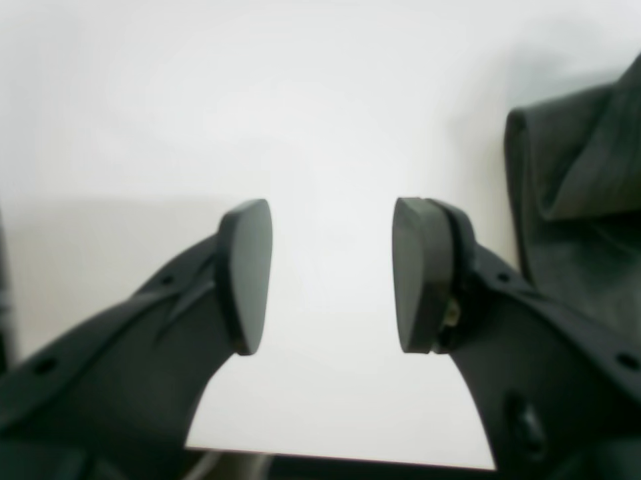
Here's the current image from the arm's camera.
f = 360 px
1. Camera-to-surface at x=348, y=443 range? Reply in plain English.
The distance between the lens and the surface at x=348, y=443 is 20.4 cm.
2. What's the depth to the surface at x=123, y=109? Reply in plain English.
Looking through the camera, the surface at x=123, y=109 is about 22.2 cm away.
3. Report the depth value at the surface at x=341, y=270. Reply in plain English.
Relative to the camera, the surface at x=341, y=270 sits at a depth of 19.4 cm.
4. depth of the surface at x=188, y=259
Reply in plain English.
The distance between the lens and the surface at x=188, y=259 is 9.3 cm.
5. Could you estimate how far the surface at x=186, y=277 is from the camera? Reply in plain English.
The image puts the surface at x=186, y=277 at a depth of 8.7 cm.
6. What's the distance to the surface at x=531, y=400 from the camera position? Reply in plain English.
The camera is separated from the surface at x=531, y=400 by 6.7 cm.
